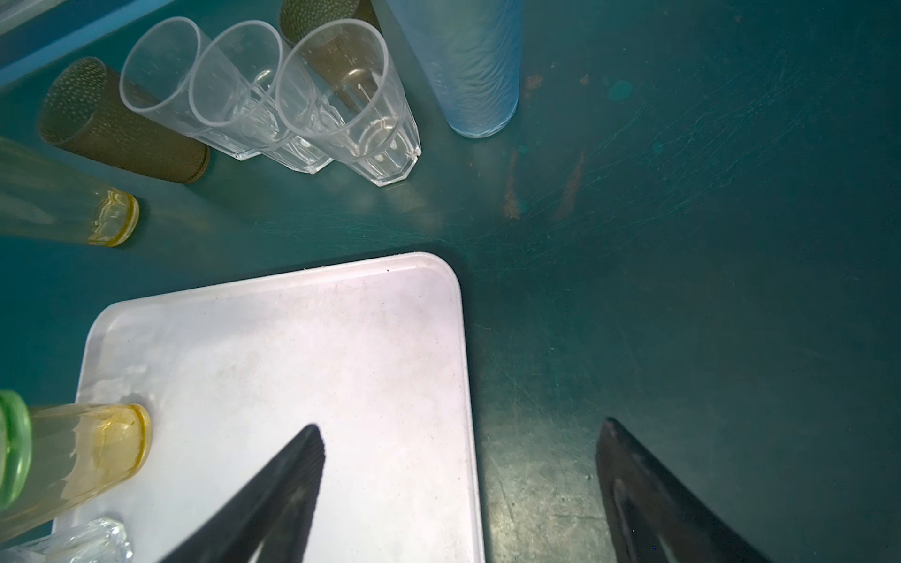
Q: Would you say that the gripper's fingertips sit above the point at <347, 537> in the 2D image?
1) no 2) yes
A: 2)
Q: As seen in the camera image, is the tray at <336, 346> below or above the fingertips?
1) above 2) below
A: 1)
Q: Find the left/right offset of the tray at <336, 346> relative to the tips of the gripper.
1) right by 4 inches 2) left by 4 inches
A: 2)
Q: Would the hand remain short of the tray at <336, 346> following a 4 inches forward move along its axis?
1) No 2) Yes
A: 2)
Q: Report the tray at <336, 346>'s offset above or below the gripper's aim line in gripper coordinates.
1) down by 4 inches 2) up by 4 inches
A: 1)
